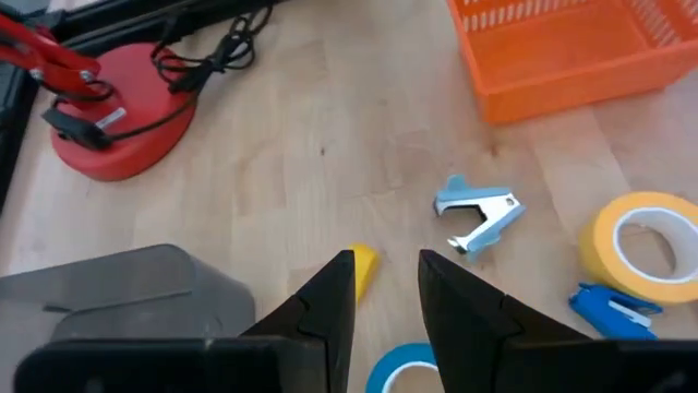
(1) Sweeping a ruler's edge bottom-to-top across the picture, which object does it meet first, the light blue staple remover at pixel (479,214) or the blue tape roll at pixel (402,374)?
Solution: The blue tape roll
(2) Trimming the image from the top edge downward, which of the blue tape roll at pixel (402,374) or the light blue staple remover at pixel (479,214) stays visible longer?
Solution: The blue tape roll
